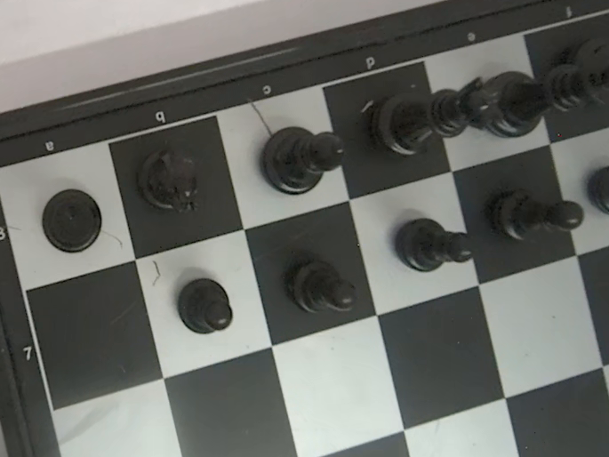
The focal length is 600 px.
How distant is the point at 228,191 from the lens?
19.2 centimetres

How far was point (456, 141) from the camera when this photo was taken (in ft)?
0.73

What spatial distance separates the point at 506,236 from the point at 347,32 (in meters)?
0.08

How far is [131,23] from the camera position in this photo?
0.20 meters

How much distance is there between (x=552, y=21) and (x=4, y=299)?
7.86 inches

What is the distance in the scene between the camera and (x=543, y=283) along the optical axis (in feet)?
0.77

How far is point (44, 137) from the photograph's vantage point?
0.17 m

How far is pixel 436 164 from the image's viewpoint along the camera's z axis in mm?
219

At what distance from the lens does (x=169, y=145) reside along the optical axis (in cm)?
18.5

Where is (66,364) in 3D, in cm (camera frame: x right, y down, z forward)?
(-7.2, 3.9, 17.2)

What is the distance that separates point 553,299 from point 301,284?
89 mm

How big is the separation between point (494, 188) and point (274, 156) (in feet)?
0.26

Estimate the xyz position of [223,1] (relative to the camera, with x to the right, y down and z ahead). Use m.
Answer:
(-0.029, -0.075, 0.212)

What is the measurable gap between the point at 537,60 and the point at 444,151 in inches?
1.72

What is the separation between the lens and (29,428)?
0.549 feet

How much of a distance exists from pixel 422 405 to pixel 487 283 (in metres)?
0.04

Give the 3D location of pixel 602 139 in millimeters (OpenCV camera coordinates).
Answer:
(92, -29, 243)

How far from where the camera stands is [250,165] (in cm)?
19.4
